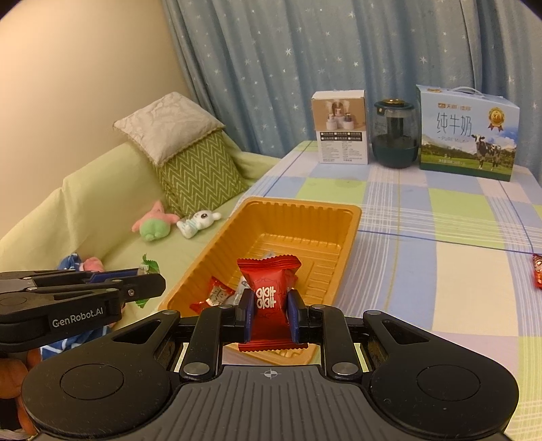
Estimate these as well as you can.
(1) depth from camera for the spot at (459,340)
Solution: 23.6 cm
(2) depth of the spot at (448,267)
Solution: 32.5 cm
(3) Who is nearer to the camera, the spot at (344,406) or the spot at (399,334)?
Solution: the spot at (344,406)
(4) Less than 50 cm from the camera: is that where the spot at (128,149) is?
Solution: no
(5) Work out how far the spot at (276,214) is from the spot at (344,406).
Solution: 41.8 cm
(6) Of the spot at (386,50) and the spot at (276,214), which has the smaller depth?
Solution: the spot at (276,214)
